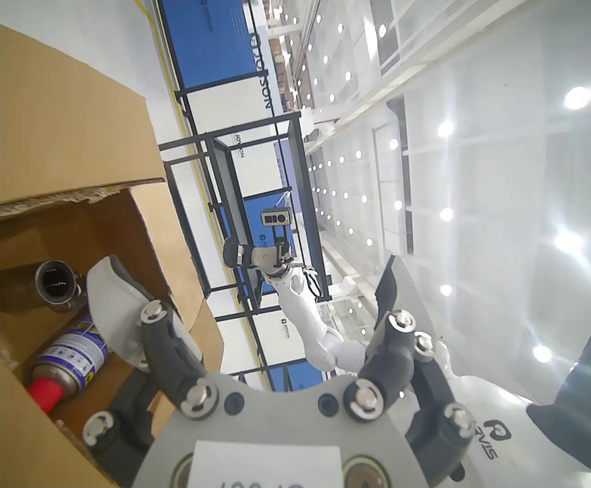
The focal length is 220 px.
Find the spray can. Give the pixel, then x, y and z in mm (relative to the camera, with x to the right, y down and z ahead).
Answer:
(69, 355), at (-239, 120, 230)

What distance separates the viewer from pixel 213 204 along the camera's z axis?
10.142 feet

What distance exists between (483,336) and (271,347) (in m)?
3.95

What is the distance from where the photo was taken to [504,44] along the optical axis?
2.72 m

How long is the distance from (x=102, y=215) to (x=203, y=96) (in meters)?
3.02

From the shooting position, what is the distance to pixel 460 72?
331.3 cm

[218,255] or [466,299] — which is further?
[466,299]

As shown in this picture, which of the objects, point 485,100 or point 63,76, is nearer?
point 63,76

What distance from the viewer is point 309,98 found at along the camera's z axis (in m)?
5.40

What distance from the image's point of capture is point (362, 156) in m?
5.34

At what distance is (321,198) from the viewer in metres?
6.99

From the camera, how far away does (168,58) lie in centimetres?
248.8

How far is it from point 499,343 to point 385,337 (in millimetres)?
5539

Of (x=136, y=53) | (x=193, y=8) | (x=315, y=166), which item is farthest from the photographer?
(x=315, y=166)

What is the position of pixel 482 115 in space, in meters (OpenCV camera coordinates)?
(3.146, -2.088, 3.228)

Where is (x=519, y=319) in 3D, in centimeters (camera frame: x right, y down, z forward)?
(392.9, 118.1, 336.6)

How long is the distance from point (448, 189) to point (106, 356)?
5045mm

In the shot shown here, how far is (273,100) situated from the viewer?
107.54 inches

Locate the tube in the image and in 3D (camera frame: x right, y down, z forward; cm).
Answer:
[55,279], at (-25.8, 3.5, 23.5)
